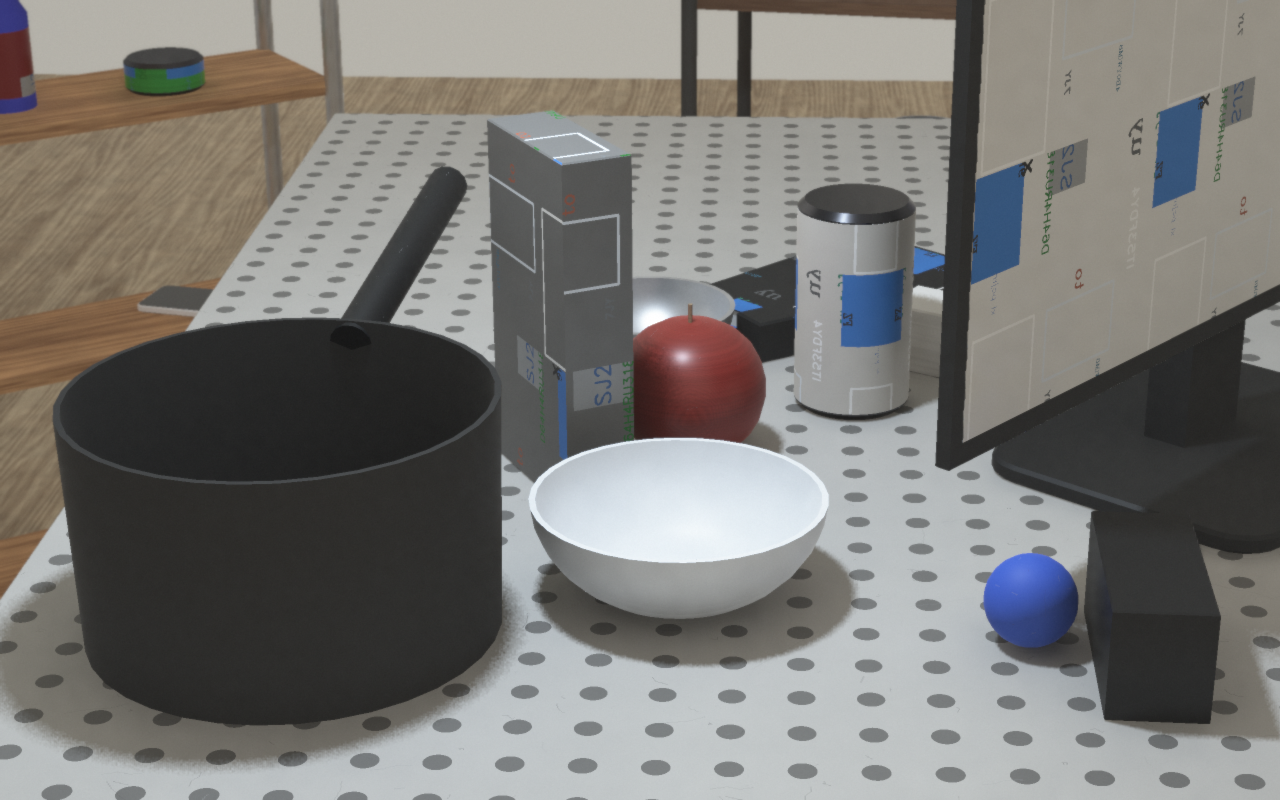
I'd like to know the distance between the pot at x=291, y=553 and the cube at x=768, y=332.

1.6 feet

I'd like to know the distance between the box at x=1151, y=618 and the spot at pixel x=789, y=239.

2.2 feet

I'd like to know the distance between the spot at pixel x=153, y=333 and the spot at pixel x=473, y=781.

5.5 feet

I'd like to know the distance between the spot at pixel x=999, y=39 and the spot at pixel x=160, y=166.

14.0 feet

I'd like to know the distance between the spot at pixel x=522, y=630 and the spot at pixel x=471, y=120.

3.0 feet

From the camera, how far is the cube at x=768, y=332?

4.5 feet

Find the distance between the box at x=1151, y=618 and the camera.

3.2 feet

